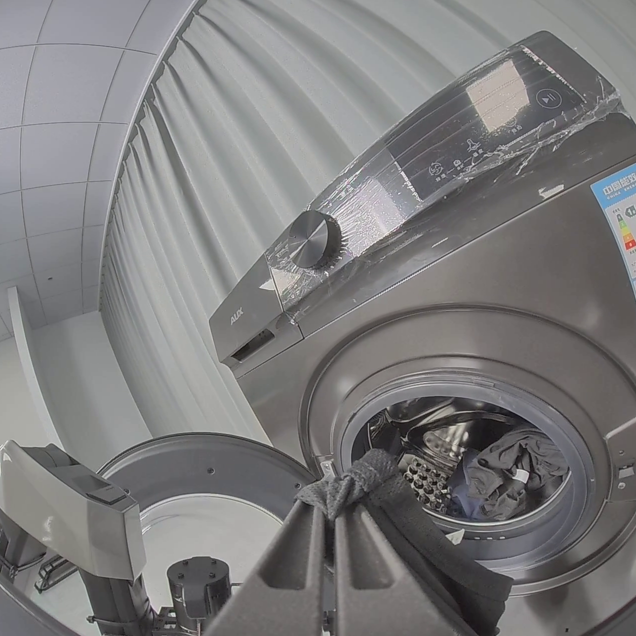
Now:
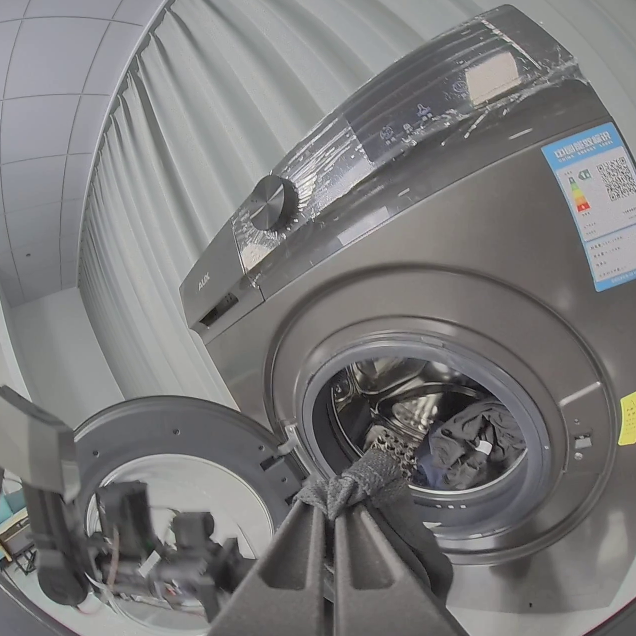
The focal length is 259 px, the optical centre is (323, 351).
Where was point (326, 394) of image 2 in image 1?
[364, 431]
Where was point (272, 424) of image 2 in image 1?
[307, 459]
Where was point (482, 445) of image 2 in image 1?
[519, 474]
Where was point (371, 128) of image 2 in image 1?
[419, 163]
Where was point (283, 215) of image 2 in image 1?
[326, 252]
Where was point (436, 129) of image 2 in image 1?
[489, 166]
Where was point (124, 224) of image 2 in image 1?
[146, 252]
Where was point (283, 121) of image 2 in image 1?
[304, 151]
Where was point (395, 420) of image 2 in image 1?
[426, 448]
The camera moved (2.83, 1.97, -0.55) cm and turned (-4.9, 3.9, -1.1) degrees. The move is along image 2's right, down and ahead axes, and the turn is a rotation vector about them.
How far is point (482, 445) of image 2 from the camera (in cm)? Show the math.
Same point in image 1: (519, 474)
Lens distortion: too large to triangulate
Depth ≈ 41.0 cm
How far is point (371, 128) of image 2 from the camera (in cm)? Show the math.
Same point in image 1: (419, 163)
Lens distortion: too large to triangulate
Depth ≈ 17.2 cm
